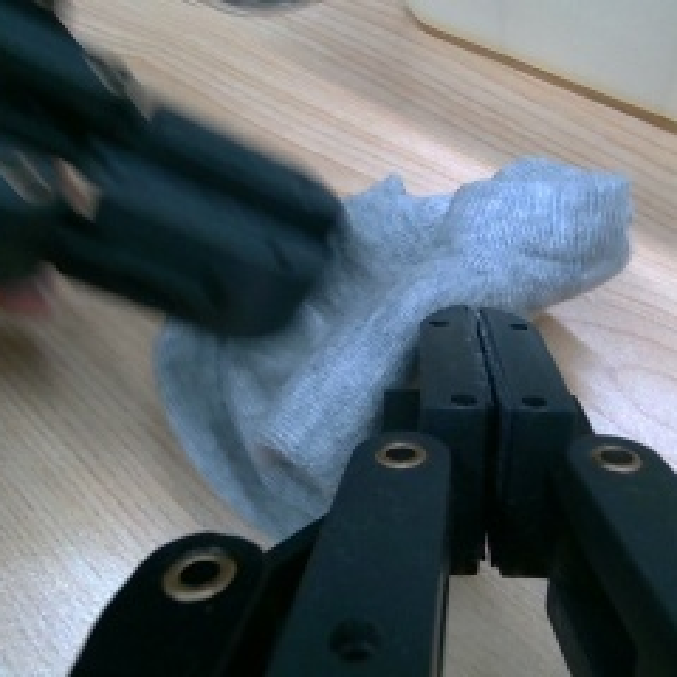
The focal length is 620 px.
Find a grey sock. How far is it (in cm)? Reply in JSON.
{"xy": [390, 322], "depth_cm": 8.7}
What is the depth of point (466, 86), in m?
0.202
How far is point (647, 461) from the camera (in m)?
0.068
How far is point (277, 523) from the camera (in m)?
0.104
